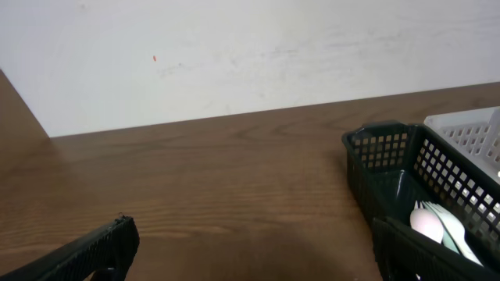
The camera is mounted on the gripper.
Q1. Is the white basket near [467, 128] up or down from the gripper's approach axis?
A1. It's down.

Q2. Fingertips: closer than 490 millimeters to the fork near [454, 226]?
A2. Yes

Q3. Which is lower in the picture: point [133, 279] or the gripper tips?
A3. In the picture, point [133, 279] appears lower than the gripper tips.

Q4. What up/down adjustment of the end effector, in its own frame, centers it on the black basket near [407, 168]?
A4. It's 146 millimeters down in the gripper's frame.

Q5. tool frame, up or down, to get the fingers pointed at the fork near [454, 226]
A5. Move down.

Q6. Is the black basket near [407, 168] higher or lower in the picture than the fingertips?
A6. The black basket near [407, 168] is higher in the picture.

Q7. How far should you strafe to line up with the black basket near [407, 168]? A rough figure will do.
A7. 250 millimeters right, more or less.

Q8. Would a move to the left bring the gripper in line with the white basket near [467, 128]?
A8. No

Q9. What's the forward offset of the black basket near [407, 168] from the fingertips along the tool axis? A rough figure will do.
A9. 275 millimeters from the fingertips.

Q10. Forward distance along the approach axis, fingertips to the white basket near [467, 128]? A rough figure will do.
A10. 287 millimeters ahead.

